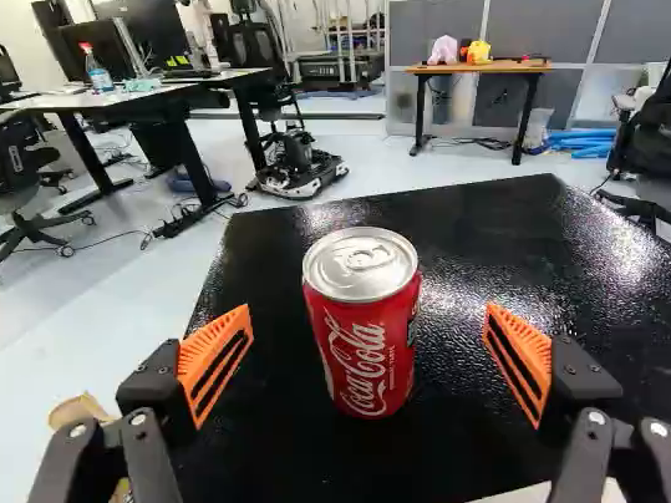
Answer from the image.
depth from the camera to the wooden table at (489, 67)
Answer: 200 centimetres.
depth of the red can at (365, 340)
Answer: 14 centimetres.
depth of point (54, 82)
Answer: 465 centimetres.
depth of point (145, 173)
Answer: 290 centimetres.
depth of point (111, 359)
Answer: 125 centimetres.
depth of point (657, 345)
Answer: 19 centimetres.
